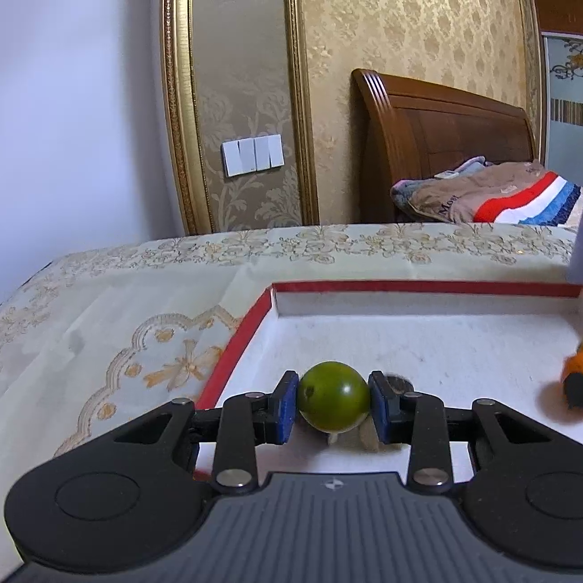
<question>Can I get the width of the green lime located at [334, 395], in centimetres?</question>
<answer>3.3 cm</answer>
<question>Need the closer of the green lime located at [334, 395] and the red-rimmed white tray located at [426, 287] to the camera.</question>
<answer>The green lime</answer>
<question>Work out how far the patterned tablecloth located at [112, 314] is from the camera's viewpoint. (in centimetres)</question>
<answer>34.2 cm</answer>
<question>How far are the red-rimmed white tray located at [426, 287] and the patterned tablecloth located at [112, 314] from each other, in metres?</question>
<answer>0.355 m</answer>
